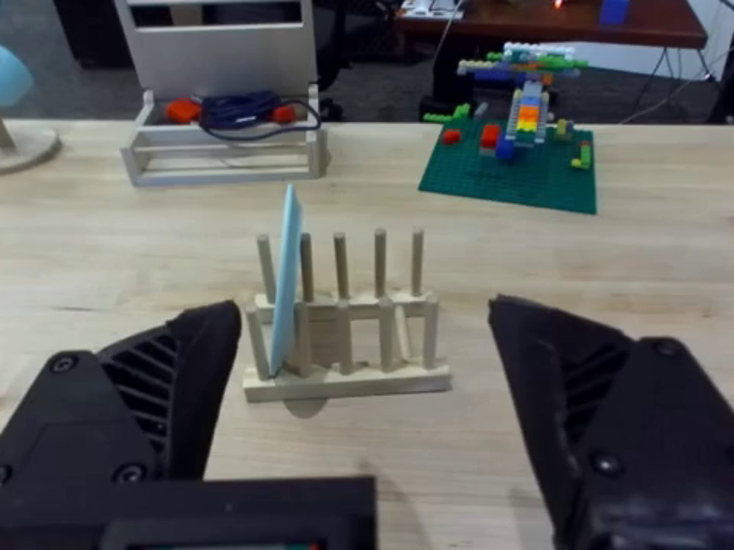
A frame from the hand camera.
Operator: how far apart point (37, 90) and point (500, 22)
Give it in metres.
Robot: 2.675 m
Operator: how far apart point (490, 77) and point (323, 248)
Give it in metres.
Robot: 0.243 m
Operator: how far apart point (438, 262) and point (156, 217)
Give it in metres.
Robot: 0.254 m
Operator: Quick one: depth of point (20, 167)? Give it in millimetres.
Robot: 565 mm
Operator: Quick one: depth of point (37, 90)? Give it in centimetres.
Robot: 291.7 cm
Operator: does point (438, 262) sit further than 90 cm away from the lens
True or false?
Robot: False
